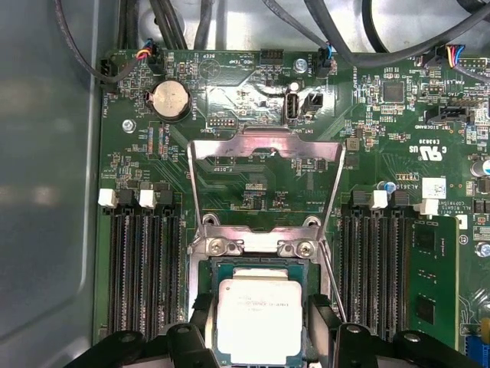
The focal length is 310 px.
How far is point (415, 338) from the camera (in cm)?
10.2
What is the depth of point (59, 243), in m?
0.14
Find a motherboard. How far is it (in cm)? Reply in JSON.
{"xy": [407, 226], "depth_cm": 15.6}
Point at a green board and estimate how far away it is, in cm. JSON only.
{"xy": [377, 109], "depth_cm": 16.7}
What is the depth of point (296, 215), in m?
0.17
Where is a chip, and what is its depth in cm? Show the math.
Pixel: (393, 90)
Endpoints: (383, 92), (403, 92)
Size in pixels = 403 - 383 = 20 px
Physical size ~ 1.1 cm
Distance from the camera = focal length * physical size / size in pixels = 310 * 1.1 / 20 = 17.1 cm
